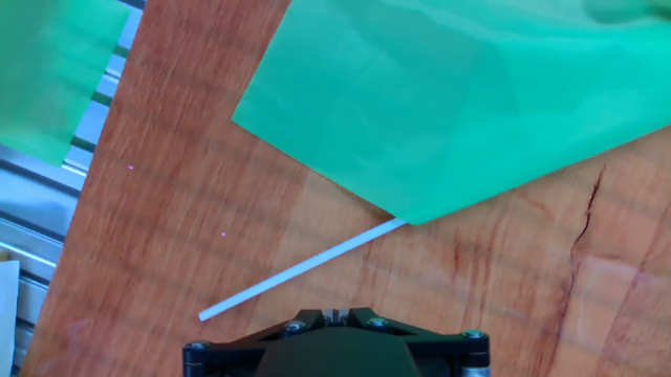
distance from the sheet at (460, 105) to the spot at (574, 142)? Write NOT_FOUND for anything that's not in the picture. 0.088 metres
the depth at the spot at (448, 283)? 0.383 metres
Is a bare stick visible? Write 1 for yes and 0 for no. 1
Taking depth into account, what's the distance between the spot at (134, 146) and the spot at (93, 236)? 0.081 metres
